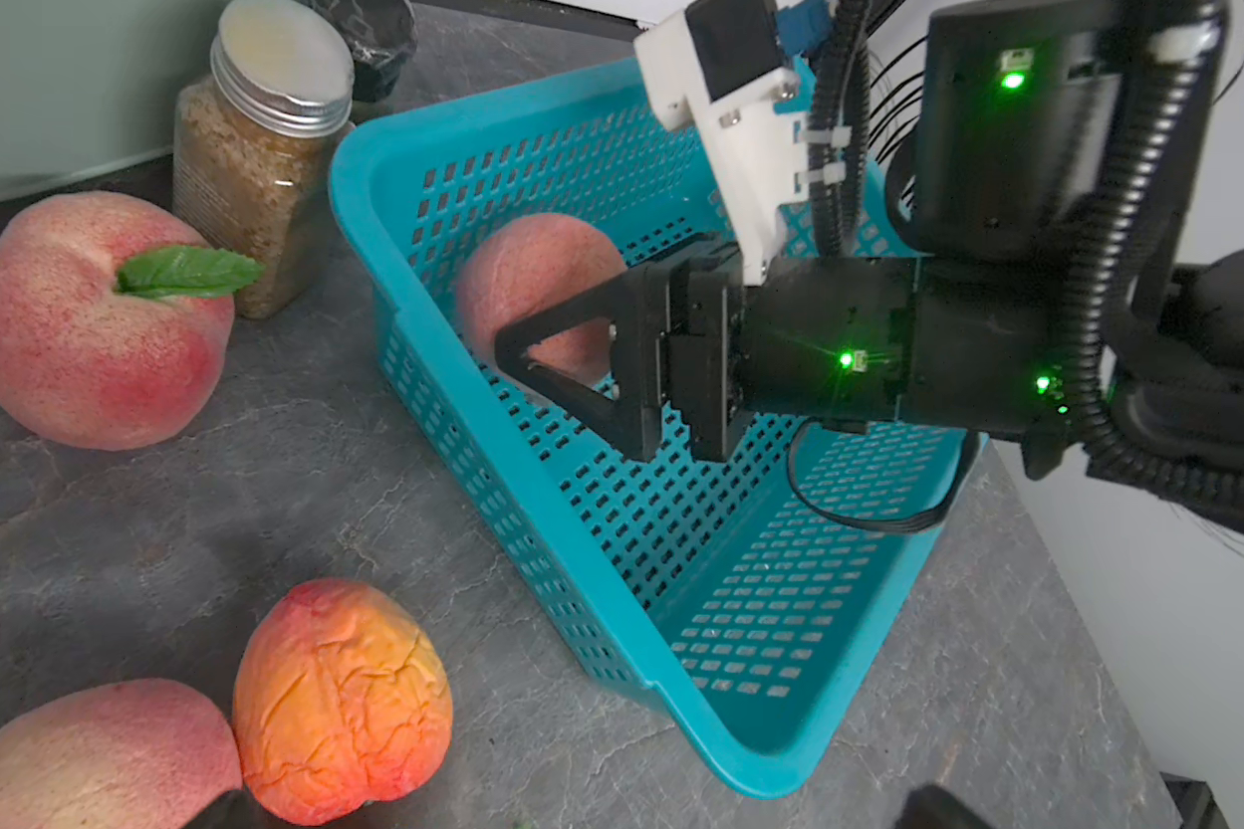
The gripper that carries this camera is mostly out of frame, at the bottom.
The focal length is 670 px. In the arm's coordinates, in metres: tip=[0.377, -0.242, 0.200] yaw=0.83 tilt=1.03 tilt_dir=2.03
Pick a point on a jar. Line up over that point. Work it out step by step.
Jar: pixel (261, 118)
Where the gripper would land: (341, 806)
Offset right in the picture ~ -0.065 m
Offset up in the picture ~ 0.184 m
Picture right, in the arm's axes = (cos(yaw), sin(yaw)) = (cos(0.83), sin(0.83)) = (0.675, 0.738)
Picture up, in the arm's axes = (-sin(yaw), cos(yaw)) = (-0.738, 0.675)
Move = offset right * picture right + offset up * picture up = -0.065 * (0.675, 0.738) + 0.184 * (-0.738, 0.675) = (-0.180, 0.076) m
Goal = tip + move = (0.377, -0.242) + (-0.180, 0.076) = (0.197, -0.166) m
Distance to move = sqrt((-0.180)**2 + 0.076**2) = 0.195 m
Lined up to begin with (within 0.02 m)? 0.195 >= 0.02, so no
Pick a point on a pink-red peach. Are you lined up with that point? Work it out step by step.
Pink-red peach: pixel (102, 769)
Where the gripper would land: (341, 806)
Offset right in the picture ~ -0.063 m
Offset up in the picture ~ 0.008 m
Picture right, in the arm's axes = (cos(yaw), sin(yaw)) = (cos(0.83), sin(0.83)) = (0.675, 0.738)
Picture up, in the arm's axes = (-sin(yaw), cos(yaw)) = (-0.738, 0.675)
Move = offset right * picture right + offset up * picture up = -0.063 * (0.675, 0.738) + 0.008 * (-0.738, 0.675) = (-0.048, -0.041) m
Goal = tip + move = (0.377, -0.242) + (-0.048, -0.041) = (0.329, -0.283) m
Distance to move = sqrt((-0.048)**2 + (-0.041)**2) = 0.063 m
Lined up (within 0.02 m)? 0.063 >= 0.02, so no
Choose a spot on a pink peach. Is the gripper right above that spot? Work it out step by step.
Pink peach: pixel (547, 255)
Where the gripper would land: (341, 806)
Offset right in the picture ~ 0.049 m
Offset up in the picture ~ 0.195 m
Picture right, in the arm's axes = (cos(yaw), sin(yaw)) = (cos(0.83), sin(0.83)) = (0.675, 0.738)
Picture up, in the arm's axes = (-sin(yaw), cos(yaw)) = (-0.738, 0.675)
Move = offset right * picture right + offset up * picture up = 0.049 * (0.675, 0.738) + 0.195 * (-0.738, 0.675) = (-0.111, 0.168) m
Goal = tip + move = (0.377, -0.242) + (-0.111, 0.168) = (0.266, -0.074) m
Distance to move = sqrt((-0.111)**2 + 0.168**2) = 0.201 m
Lined up (within 0.02 m)? 0.201 >= 0.02, so no
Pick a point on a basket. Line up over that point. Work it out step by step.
Basket: pixel (719, 603)
Where the gripper would land: (341, 806)
Offset right in the picture ~ 0.182 m
Offset up in the picture ~ 0.084 m
Picture right, in the arm's axes = (cos(yaw), sin(yaw)) = (cos(0.83), sin(0.83)) = (0.675, 0.738)
Picture up, in the arm's axes = (-sin(yaw), cos(yaw)) = (-0.738, 0.675)
Move = offset right * picture right + offset up * picture up = 0.182 * (0.675, 0.738) + 0.084 * (-0.738, 0.675) = (0.061, 0.191) m
Goal = tip + move = (0.377, -0.242) + (0.061, 0.191) = (0.438, -0.051) m
Distance to move = sqrt(0.061**2 + 0.191**2) = 0.201 m
Lined up to begin with (within 0.02 m)? 0.201 >= 0.02, so no
